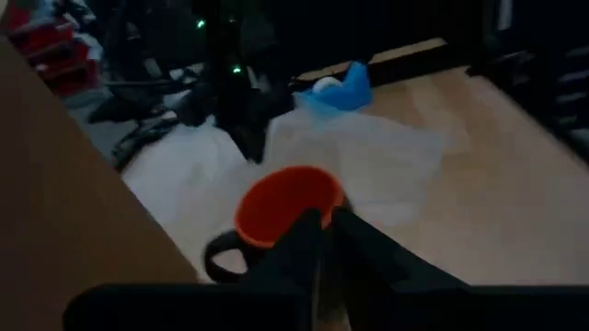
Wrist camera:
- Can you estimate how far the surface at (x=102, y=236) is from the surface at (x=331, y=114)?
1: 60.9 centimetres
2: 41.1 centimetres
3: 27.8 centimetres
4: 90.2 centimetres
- 2
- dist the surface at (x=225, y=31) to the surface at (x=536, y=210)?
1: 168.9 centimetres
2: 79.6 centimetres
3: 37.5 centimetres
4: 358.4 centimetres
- 3
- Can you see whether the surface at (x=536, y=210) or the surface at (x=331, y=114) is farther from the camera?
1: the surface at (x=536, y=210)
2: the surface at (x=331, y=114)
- 2
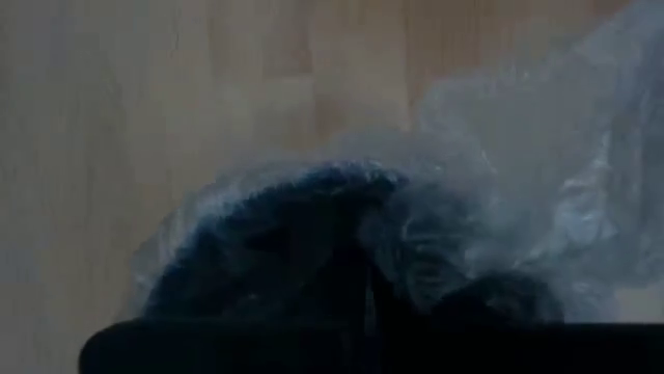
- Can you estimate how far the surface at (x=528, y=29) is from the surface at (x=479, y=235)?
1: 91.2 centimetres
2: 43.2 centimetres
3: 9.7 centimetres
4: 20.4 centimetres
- 3
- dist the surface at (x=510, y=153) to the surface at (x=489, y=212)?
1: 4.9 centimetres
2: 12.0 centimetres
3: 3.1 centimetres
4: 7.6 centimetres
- 3
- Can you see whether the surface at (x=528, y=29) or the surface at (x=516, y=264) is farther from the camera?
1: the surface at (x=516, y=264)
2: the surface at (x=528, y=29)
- 1
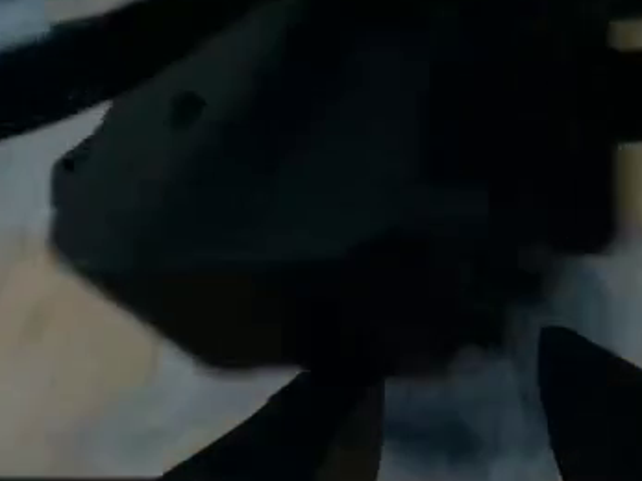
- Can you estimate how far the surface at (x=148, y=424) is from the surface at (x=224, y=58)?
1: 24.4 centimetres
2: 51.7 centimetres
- 1
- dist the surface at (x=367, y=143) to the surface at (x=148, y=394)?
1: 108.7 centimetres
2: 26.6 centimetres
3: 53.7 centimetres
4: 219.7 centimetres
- 2
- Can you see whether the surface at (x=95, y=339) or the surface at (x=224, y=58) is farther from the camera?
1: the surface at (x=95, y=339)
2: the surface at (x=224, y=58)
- 1
